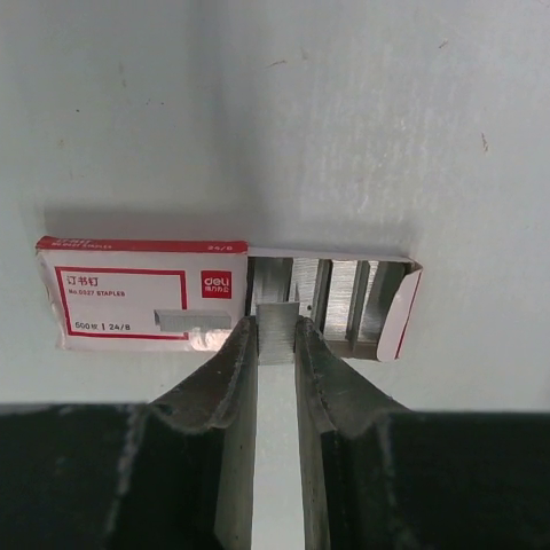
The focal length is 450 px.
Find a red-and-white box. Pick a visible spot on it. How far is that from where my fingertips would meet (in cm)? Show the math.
Where the fingertips would meet: at (277, 329), depth ≈ 14.9 cm
Red-and-white box: at (122, 295), depth ≈ 14.4 cm
Ahead = object depth - fingertip depth = 14.4 - 14.9 = -0.5 cm
Right of the fingertips ≈ -5.0 cm
Down from the fingertips ≈ -1.1 cm
Straight-line distance = sqrt(ahead^2 + right^2 + down^2) = sqrt((-0.5)^2 + (-5.0)^2 + (-1.1)^2) = 5.1 cm
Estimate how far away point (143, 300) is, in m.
0.145
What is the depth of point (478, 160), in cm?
14.0
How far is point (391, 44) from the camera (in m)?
0.125
